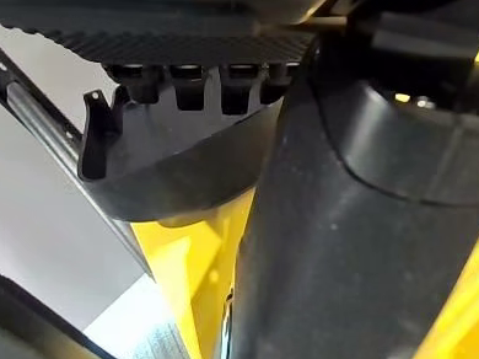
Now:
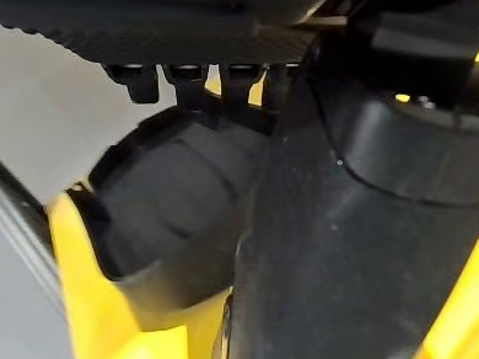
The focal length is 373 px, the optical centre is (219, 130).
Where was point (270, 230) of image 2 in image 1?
on the gripper
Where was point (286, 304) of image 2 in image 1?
on the gripper
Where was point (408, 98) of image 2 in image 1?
on the gripper
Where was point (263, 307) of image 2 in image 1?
on the gripper
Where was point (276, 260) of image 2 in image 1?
on the gripper
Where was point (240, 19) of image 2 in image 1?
on the gripper
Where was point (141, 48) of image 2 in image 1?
on the gripper
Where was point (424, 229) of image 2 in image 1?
on the gripper
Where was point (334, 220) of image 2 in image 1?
on the gripper
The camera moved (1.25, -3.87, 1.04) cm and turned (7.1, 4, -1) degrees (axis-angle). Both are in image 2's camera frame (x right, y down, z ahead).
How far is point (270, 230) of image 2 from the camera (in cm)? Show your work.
Same point in image 1: it moves with the camera, so can't triangulate
Depth ≈ 7.8 cm
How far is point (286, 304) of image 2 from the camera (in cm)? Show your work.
Same point in image 1: it moves with the camera, so can't triangulate
Depth ≈ 7.7 cm
